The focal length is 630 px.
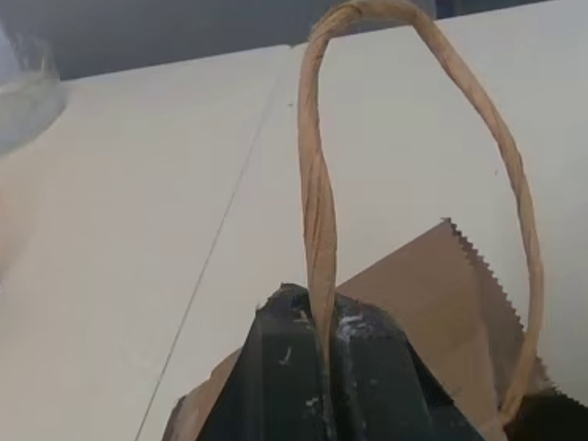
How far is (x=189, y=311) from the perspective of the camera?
1.241ft

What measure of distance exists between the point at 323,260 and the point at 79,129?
57.7cm

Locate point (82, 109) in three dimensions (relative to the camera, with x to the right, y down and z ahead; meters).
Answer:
(-0.223, -0.117, 0.650)

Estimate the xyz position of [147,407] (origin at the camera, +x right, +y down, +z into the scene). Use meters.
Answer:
(-0.080, 0.102, 0.329)

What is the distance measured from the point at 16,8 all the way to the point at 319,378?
81.7cm

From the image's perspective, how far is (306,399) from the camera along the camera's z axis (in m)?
0.066

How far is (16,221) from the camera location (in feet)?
1.670

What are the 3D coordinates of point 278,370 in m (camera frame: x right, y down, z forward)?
(-0.002, 0.017, 0.070)

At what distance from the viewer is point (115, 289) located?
1.354 ft

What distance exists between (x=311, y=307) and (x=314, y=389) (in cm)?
1.8

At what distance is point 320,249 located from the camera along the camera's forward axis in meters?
0.092

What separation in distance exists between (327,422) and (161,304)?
1.110 feet

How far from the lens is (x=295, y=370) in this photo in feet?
0.230

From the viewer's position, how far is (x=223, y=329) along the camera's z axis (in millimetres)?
358

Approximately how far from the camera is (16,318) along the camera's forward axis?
1.360ft

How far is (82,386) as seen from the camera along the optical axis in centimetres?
35.3
